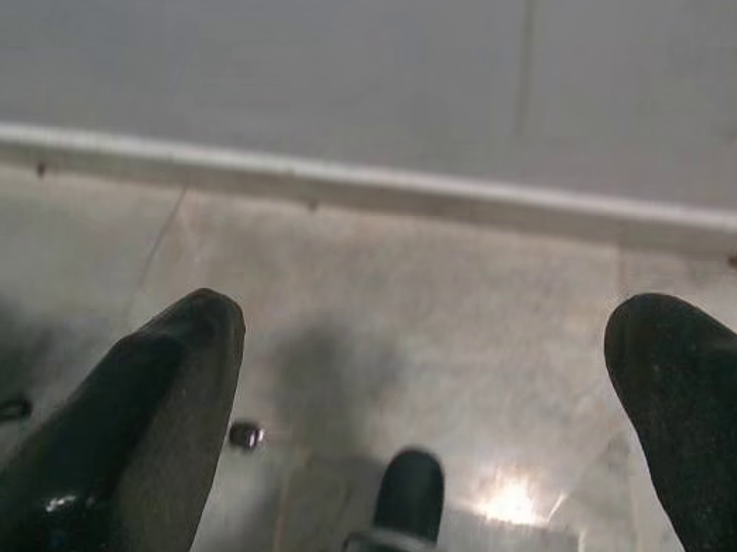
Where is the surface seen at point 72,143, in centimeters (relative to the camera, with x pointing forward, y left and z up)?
(69.7, 35.8, 16.1)

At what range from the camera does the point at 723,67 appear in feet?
1.30

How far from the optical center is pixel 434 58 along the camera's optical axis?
43.8 cm

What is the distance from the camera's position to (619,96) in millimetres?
441

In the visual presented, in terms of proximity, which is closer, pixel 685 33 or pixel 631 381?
pixel 631 381

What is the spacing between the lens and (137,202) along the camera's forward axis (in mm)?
753

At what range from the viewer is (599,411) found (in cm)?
61.8

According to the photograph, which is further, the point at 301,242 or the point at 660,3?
the point at 301,242

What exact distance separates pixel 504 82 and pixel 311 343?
1.202ft

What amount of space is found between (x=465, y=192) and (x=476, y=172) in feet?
0.10

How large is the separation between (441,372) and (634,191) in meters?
0.28

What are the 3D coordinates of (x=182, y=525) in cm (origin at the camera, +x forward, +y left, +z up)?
(7.7, 2.5, -3.4)

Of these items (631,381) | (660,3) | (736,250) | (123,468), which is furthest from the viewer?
(736,250)

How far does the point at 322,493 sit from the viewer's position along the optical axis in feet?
2.05

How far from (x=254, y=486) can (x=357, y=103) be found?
424 millimetres

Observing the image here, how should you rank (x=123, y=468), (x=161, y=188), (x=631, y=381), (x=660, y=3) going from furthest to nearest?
1. (x=161, y=188)
2. (x=660, y=3)
3. (x=631, y=381)
4. (x=123, y=468)

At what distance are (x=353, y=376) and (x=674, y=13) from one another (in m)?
0.46

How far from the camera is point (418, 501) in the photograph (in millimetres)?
536

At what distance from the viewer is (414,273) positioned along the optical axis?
0.68 m

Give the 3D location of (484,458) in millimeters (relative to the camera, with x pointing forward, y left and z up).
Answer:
(618, -128, -200)

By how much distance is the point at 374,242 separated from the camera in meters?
0.70

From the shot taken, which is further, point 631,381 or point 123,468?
point 631,381

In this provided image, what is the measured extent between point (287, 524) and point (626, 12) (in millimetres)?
570
